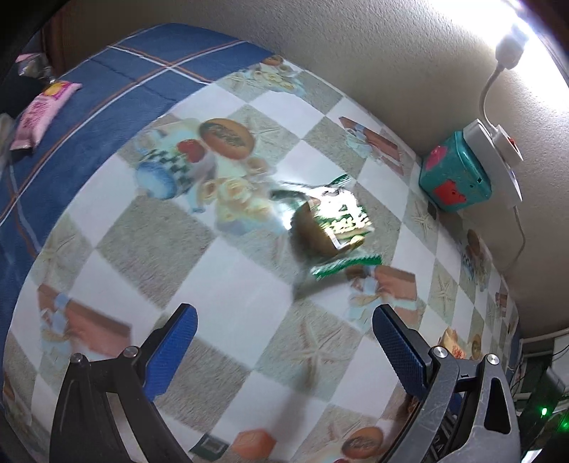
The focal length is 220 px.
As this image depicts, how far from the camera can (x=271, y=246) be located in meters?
0.15

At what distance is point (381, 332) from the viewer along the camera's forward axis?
98mm

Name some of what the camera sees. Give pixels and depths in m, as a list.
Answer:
- green-wrapped snack [329,232]: 0.142 m

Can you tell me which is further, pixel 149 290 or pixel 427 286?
pixel 427 286

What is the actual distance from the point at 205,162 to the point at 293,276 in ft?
0.35

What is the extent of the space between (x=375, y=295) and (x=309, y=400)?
0.327 feet

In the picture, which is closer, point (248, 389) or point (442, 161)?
point (248, 389)

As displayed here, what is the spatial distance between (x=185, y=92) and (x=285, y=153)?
125 millimetres

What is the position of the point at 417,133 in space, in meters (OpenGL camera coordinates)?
(0.192, 0.160, -0.239)

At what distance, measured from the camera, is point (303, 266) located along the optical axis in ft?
0.50

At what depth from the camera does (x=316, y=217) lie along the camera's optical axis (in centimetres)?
14.4

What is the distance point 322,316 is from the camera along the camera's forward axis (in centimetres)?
14.8

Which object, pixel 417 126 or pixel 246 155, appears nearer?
pixel 246 155

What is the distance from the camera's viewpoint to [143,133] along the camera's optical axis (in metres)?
0.14

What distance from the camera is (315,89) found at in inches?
8.86

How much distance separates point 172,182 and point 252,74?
17.5 centimetres

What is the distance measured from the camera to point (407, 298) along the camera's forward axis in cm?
17.9

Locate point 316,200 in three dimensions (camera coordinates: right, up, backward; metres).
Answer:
(0.023, 0.031, -0.149)
